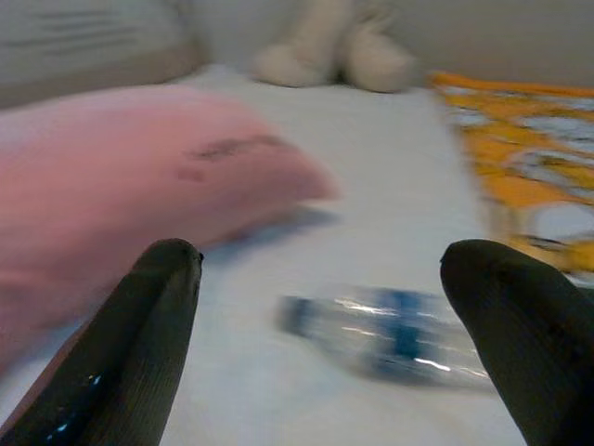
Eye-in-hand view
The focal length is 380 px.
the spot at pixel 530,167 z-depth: 58 cm
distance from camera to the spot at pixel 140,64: 92 cm
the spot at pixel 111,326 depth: 6 cm
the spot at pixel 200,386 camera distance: 26 cm
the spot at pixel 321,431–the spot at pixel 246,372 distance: 6 cm
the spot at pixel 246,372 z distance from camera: 27 cm
